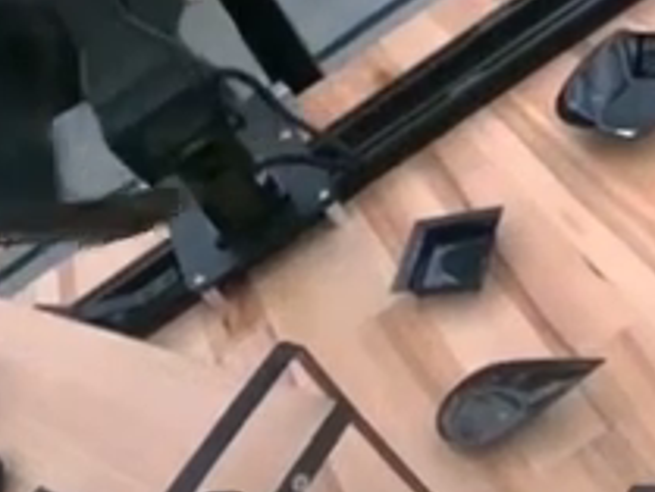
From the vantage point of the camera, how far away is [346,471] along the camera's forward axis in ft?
1.811

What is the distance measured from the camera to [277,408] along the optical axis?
14.56 inches

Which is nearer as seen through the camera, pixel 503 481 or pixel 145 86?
pixel 503 481

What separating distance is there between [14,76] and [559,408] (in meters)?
0.307

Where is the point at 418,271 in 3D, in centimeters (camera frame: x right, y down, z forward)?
(5.6, 1.7, 63.1)

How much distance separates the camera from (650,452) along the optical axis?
0.463 meters

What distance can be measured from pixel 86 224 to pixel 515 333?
0.892 ft

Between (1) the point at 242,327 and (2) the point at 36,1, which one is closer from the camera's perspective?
(2) the point at 36,1

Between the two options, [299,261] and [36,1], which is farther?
[299,261]

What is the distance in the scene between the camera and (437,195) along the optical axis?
0.691 meters

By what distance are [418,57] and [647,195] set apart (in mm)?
293

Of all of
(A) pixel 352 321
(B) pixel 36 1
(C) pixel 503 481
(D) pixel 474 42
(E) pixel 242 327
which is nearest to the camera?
(B) pixel 36 1

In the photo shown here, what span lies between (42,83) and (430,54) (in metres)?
0.481

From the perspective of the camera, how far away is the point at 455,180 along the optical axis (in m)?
0.695

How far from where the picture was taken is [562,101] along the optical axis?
0.660 meters

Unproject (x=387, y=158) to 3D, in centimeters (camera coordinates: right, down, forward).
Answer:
(4.3, -6.1, 74.4)

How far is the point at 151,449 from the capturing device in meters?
0.407

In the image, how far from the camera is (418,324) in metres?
0.611

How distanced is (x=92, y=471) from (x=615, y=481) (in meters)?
0.237

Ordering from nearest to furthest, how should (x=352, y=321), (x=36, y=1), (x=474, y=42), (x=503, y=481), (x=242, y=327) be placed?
(x=36, y=1), (x=503, y=481), (x=352, y=321), (x=242, y=327), (x=474, y=42)

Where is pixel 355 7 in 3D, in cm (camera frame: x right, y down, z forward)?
(8.2, -66.8, 297.7)

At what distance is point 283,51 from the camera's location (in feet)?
5.360

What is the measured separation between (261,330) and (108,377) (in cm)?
23.1
